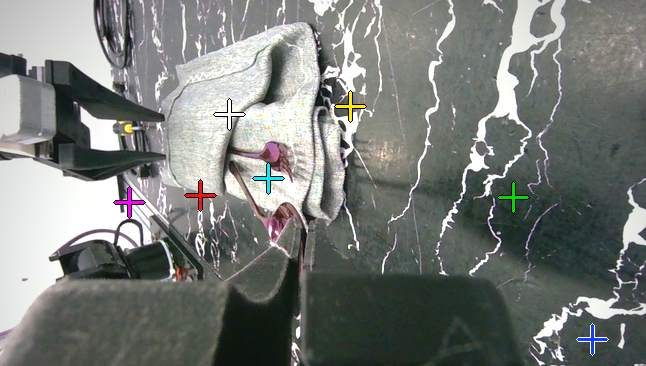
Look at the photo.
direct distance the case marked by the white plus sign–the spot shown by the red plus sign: 19.4 cm.
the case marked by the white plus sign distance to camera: 26.4 cm.
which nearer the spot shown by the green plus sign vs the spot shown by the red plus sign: The spot shown by the green plus sign.
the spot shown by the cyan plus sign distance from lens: 26.9 cm.
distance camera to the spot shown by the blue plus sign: 14.5 cm.
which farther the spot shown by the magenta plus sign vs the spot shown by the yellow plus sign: The spot shown by the magenta plus sign.
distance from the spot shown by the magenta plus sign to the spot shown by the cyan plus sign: 58.5 cm.
